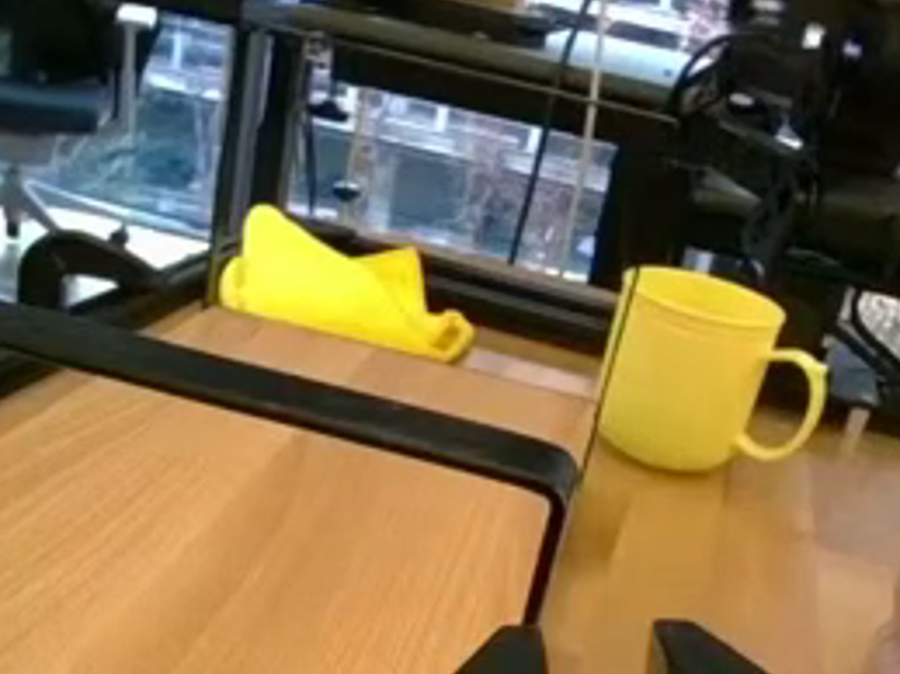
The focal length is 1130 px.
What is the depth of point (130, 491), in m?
0.457
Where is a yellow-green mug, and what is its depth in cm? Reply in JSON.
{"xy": [700, 324], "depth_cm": 57.1}
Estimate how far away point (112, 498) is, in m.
0.448
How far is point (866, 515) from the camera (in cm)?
61.7
